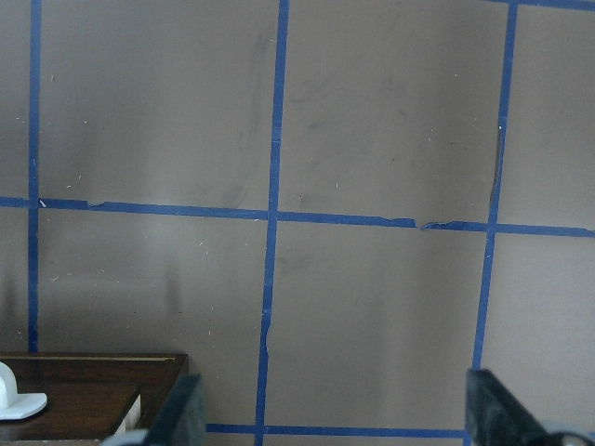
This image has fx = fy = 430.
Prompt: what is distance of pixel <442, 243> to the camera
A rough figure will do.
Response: Approximately 47 cm.

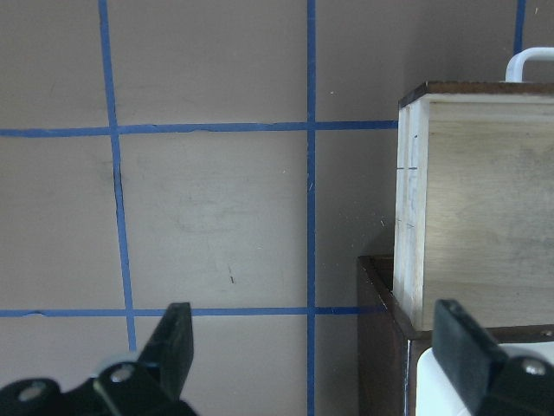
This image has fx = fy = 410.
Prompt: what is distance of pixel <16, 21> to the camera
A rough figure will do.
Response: Approximately 47 cm.

